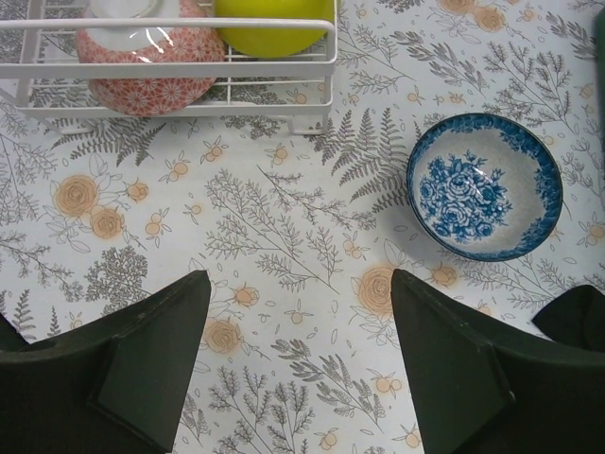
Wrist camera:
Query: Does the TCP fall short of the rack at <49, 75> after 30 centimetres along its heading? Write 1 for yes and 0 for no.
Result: 0
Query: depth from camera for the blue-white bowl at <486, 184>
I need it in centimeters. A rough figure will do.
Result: 32 centimetres.
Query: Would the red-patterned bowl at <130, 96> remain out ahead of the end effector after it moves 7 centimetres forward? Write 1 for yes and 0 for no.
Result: 1
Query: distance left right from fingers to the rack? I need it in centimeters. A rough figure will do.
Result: 17 centimetres to the left.
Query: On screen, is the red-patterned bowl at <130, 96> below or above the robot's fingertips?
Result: Above.
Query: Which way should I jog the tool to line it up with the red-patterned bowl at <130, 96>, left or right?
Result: Left.
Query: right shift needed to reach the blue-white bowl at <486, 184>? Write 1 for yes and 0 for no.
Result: 1
